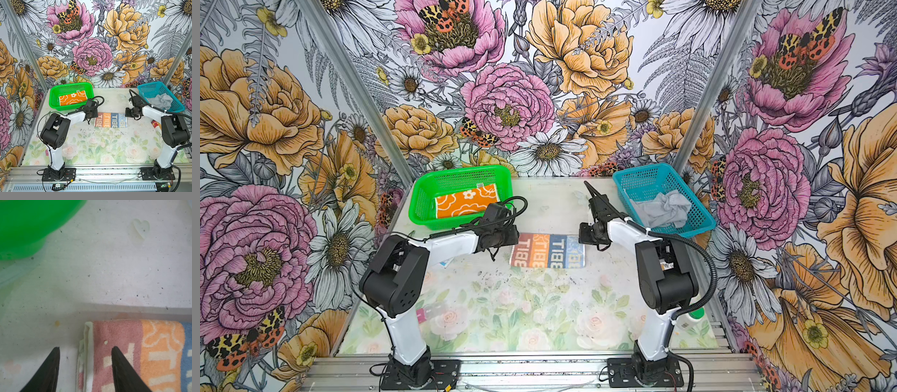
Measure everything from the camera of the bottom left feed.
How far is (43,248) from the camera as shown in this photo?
0.127m

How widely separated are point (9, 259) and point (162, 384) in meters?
0.233

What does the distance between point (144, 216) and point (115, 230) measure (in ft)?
0.229

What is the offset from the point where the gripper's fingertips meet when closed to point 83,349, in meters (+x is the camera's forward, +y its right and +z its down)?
(0.037, -0.006, 0.013)

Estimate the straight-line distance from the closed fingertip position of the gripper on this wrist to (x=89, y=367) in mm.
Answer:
25

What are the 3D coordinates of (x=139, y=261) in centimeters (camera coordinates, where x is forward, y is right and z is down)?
(17.8, 6.8, -5.2)

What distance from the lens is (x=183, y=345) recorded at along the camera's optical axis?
156 mm

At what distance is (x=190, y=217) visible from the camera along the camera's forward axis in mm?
236

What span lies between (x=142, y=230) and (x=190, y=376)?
0.214 meters

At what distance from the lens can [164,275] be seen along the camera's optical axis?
193 mm

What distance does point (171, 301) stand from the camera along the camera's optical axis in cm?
19.1

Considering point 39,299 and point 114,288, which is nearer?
point 39,299

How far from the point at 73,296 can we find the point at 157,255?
15.9 cm

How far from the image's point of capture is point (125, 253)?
0.557 feet

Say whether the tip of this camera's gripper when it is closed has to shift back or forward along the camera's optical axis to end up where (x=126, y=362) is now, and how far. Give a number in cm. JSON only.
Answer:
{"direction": "back", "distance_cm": 1.8}

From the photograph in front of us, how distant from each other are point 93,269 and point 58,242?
0.056m

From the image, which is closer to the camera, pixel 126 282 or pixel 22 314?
pixel 22 314

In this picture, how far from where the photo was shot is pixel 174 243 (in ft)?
0.690

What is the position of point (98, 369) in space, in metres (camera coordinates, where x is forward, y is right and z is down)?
(0.113, 0.002, 0.070)

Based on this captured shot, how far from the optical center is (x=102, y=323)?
0.120 meters

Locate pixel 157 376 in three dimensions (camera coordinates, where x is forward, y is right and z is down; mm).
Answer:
(144, 75, 93)

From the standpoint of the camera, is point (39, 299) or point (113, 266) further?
point (113, 266)

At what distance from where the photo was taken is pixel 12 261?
11.4 centimetres

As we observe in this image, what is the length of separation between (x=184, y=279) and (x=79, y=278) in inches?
7.58

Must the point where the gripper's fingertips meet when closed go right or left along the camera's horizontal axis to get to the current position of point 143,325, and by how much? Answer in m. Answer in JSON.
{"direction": "right", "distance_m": 0.067}
